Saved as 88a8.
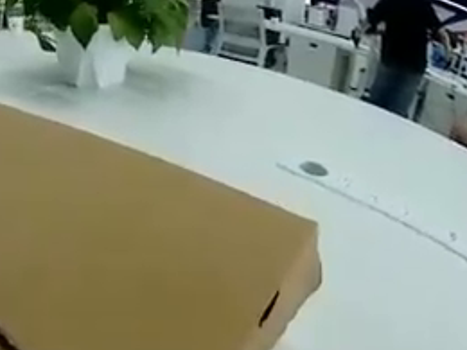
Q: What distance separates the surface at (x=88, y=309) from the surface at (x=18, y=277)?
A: Estimated: 3.3 cm.
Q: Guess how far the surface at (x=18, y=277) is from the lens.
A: Roughly 12.3 cm.
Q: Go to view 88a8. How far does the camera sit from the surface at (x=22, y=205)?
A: The surface at (x=22, y=205) sits about 16.3 cm away.
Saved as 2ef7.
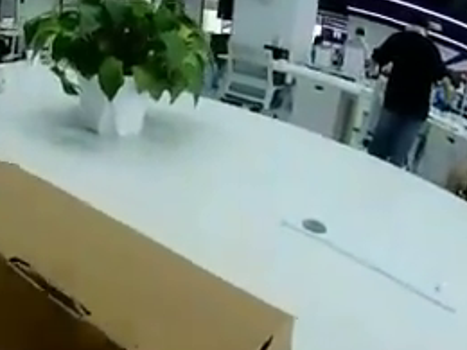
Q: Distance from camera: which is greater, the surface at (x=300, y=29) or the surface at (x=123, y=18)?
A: That's the surface at (x=300, y=29).
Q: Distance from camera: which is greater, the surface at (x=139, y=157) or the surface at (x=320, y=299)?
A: The surface at (x=139, y=157), I'd say.
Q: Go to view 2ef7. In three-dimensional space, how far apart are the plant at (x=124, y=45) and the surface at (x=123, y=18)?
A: About 5.4 cm, straight-line.
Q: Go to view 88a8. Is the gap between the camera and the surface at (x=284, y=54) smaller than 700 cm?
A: Yes.
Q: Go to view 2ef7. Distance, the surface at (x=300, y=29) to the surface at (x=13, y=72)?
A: About 492.3 cm.
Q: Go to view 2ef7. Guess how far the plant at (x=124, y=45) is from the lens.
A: 64.1 cm from the camera.
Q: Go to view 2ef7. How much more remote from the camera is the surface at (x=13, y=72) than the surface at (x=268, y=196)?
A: By about 72.0 cm.
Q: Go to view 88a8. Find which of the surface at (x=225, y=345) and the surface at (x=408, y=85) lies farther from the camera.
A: The surface at (x=408, y=85) is more distant.
